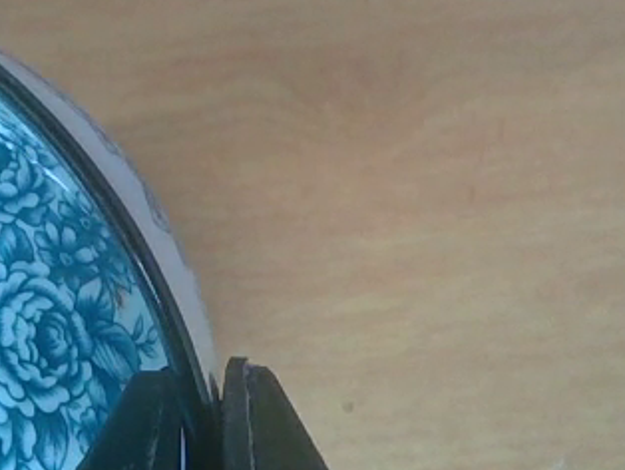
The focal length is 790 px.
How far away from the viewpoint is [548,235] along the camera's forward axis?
1.065 ft

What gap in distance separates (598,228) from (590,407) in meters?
0.07

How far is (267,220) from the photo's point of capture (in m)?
0.30

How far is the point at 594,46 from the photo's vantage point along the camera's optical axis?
33.1cm

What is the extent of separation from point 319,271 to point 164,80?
96mm

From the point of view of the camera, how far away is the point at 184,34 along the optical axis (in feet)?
0.99

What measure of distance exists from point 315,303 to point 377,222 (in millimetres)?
40

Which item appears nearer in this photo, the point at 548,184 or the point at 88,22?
the point at 88,22

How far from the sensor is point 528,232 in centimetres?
32.3

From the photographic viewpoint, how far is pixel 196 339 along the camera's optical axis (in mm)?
87

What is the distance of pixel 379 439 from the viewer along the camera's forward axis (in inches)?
12.23

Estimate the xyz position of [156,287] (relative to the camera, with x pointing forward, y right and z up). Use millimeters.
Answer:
(86, -17, -6)

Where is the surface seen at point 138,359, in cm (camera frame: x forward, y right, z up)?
(11.9, -2.6, -1.9)

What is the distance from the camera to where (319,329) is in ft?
1.01

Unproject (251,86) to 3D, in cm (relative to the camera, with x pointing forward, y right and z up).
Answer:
(30.6, -2.4, 5.9)

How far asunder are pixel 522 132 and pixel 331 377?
12.3 cm

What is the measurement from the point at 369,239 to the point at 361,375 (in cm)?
5.1

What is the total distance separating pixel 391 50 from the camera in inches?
12.44

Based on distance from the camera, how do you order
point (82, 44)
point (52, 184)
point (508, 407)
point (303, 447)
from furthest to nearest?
point (508, 407) > point (82, 44) > point (52, 184) > point (303, 447)

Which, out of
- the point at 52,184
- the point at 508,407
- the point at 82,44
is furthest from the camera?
the point at 508,407

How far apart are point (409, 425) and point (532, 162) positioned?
11.3 cm

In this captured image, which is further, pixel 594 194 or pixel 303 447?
pixel 594 194
